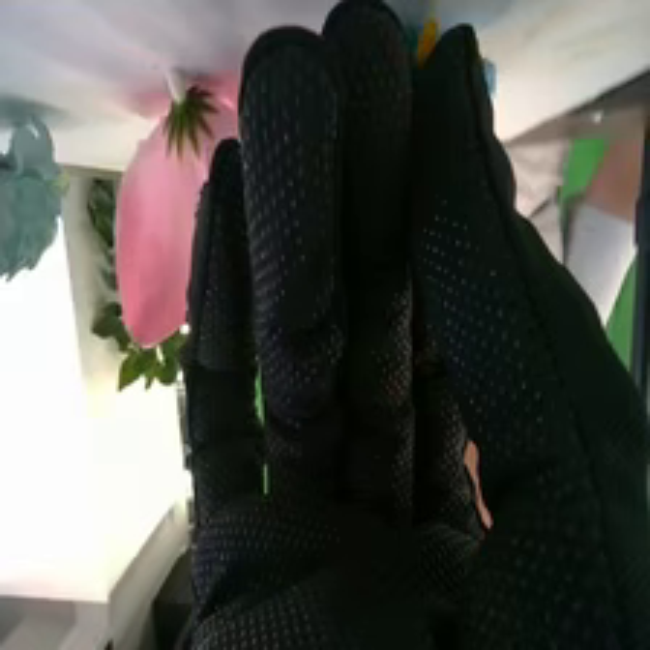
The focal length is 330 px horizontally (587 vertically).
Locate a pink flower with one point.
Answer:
(166,219)

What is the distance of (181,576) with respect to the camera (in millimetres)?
2993

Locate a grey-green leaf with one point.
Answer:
(27, 195)

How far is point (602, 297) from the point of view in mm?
614

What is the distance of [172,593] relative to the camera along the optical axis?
292.8 cm

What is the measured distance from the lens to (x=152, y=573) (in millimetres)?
2930
